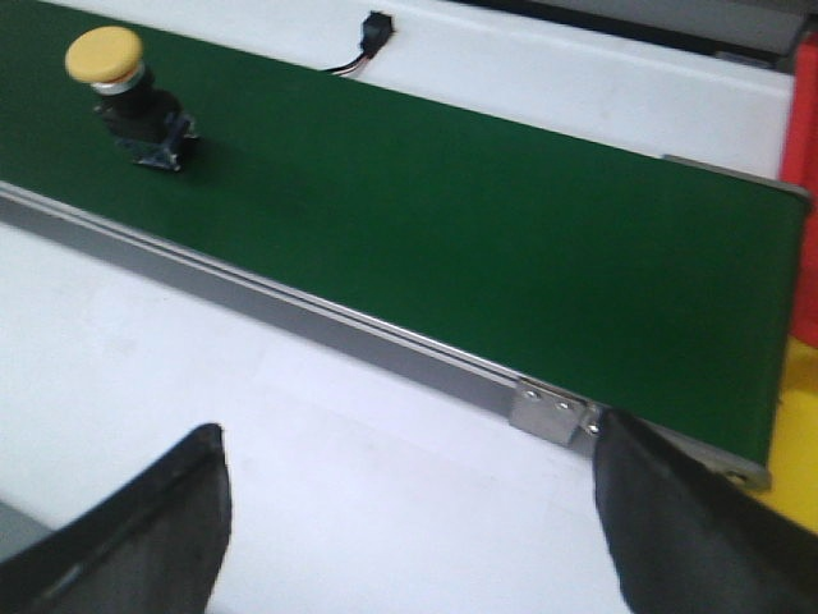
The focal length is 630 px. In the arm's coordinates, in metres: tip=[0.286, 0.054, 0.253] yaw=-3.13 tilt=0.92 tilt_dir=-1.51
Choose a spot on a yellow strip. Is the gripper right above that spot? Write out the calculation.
Yellow strip: at (800, 447)
Spot straight below the gripper: (447, 590)
Gap right in the picture ≈ 0.189 m
Gap up in the picture ≈ 0.074 m
Picture right, in the arm's axes = (cos(yaw), sin(yaw)) = (cos(-3.13), sin(-3.13)) = (-1.000, -0.012)
Picture up, in the arm's axes = (-sin(yaw), cos(yaw)) = (0.012, -1.000)
Move = gap right × picture right + gap up × picture up = 0.189 × (-1.000, -0.012) + 0.074 × (0.012, -1.000) = (-0.188, -0.076) m
Goal = tip + move = (0.286, 0.054) + (-0.188, -0.076) = (0.098, -0.022) m
Distance to move = √((-0.188)² + (-0.076)²) = 0.203 m
Lined up (within 0.02 m)? 0.203 ≥ 0.02, so no
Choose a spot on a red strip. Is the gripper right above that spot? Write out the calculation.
Red strip: at (805, 115)
Spot straight below the gripper: (447, 590)
Gap right in the picture ≈ 0.239 m
Gap up in the picture ≈ 0.273 m
Picture right, in the arm's axes = (cos(yaw), sin(yaw)) = (cos(-3.13), sin(-3.13)) = (-1.000, -0.012)
Picture up, in the arm's axes = (-sin(yaw), cos(yaw)) = (0.012, -1.000)
Move = gap right × picture right + gap up × picture up = 0.239 × (-1.000, -0.012) + 0.273 × (0.012, -1.000) = (-0.236, -0.276) m
Goal = tip + move = (0.286, 0.054) + (-0.236, -0.276) = (0.050, -0.222) m
Distance to move = √((-0.236)² + (-0.276)²) = 0.363 m
Lined up (within 0.02 m)? 0.363 ≥ 0.02, so no
